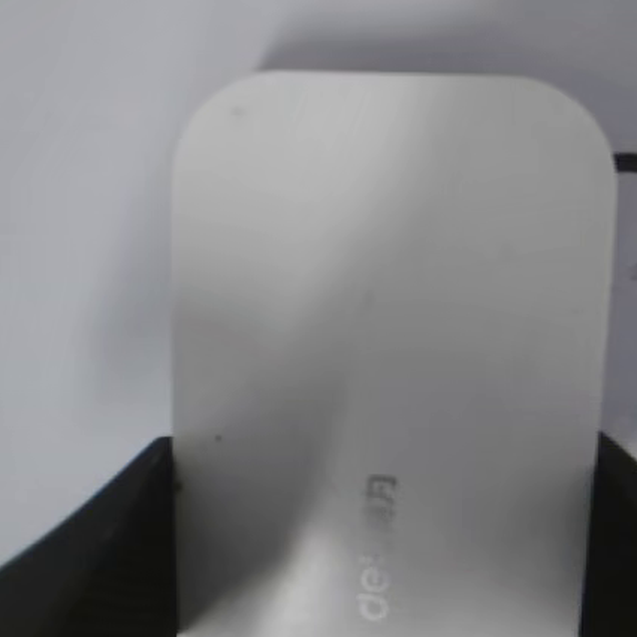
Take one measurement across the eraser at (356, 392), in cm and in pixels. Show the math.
Physical size ≈ 6.3 cm
Edge pixels: (174, 392), (601, 392)
Size in the image = 601 - 174 = 427 px
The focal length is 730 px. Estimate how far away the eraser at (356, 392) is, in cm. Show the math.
Distance from the camera = focal length · physical size / size in the image = 730 · 6.3 / 427 = 10.8 cm
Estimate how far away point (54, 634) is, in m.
0.069
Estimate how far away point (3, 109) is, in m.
0.145
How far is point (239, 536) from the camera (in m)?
0.111
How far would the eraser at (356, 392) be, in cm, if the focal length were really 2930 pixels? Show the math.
Distance from the camera = focal length · physical size / size in the image = 2930 · 6.3 / 427 = 43.2 cm
